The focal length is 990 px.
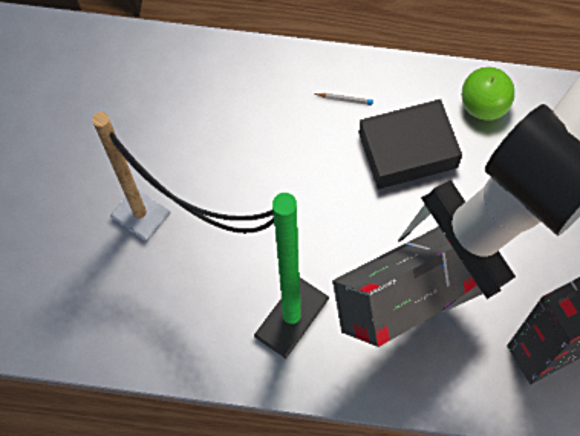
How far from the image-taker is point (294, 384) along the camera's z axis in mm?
1281

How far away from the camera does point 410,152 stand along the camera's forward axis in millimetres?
1354

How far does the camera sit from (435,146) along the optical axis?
1357 millimetres

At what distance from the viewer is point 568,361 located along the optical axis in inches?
49.29

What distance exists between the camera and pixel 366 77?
4.752 feet

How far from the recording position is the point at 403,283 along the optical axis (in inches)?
44.06
